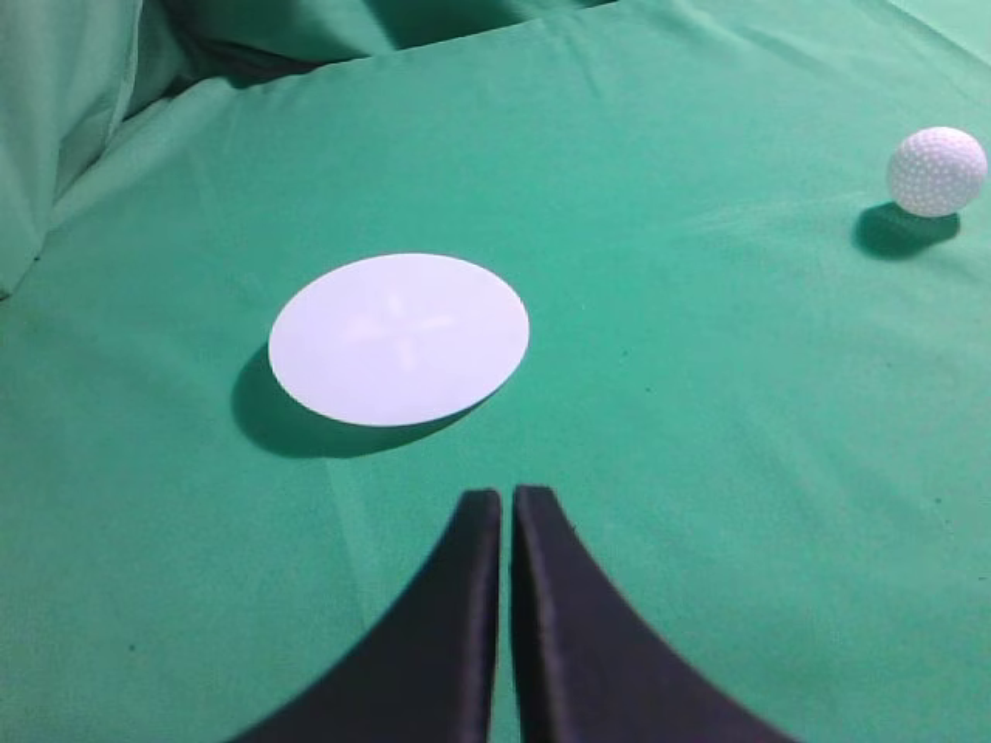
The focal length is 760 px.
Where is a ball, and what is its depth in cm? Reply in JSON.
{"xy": [937, 169], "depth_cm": 33.5}
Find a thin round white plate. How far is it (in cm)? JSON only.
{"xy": [404, 339], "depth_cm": 34.7}
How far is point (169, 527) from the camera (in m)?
0.293
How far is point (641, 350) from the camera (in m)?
0.323
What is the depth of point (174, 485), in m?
0.310
